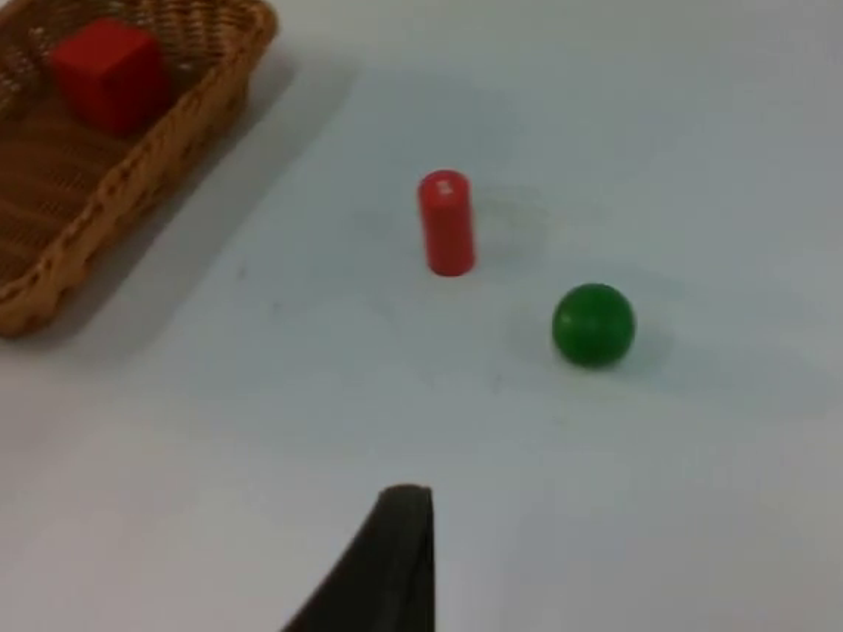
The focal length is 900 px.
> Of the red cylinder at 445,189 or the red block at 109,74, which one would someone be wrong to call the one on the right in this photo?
The red block
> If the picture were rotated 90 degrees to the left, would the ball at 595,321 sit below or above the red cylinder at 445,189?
Above
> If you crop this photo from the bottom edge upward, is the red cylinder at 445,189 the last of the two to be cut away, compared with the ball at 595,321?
Yes
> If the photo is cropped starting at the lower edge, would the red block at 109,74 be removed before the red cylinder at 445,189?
No
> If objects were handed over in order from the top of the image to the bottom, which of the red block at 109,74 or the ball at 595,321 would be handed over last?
The ball
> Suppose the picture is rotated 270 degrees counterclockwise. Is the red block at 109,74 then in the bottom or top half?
Top
